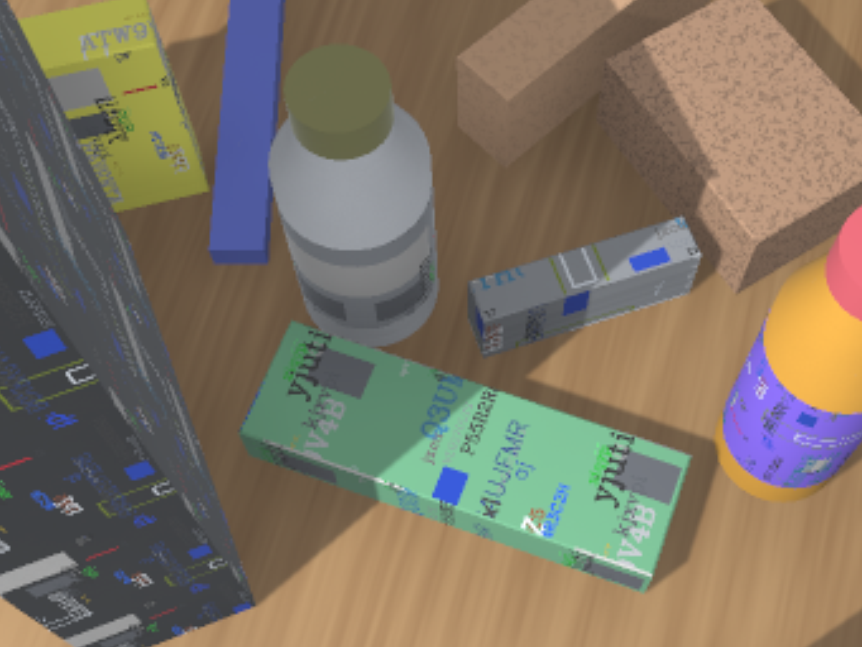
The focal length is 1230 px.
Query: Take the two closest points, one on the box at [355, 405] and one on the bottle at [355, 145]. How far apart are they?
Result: 0.7 cm
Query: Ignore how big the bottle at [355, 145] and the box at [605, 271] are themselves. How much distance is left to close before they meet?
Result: 1.4 cm
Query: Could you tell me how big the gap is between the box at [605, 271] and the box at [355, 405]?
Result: 1.8 cm
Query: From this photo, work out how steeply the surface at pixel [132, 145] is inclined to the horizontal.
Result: 90°
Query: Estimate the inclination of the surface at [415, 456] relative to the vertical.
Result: 90°
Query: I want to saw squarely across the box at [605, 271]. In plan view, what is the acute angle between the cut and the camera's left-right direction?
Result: 75°
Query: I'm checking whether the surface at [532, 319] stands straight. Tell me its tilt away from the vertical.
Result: 1°
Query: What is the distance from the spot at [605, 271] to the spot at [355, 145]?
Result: 11.1 cm
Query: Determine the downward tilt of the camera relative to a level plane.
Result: 63°
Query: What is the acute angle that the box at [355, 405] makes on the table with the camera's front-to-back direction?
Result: 65°
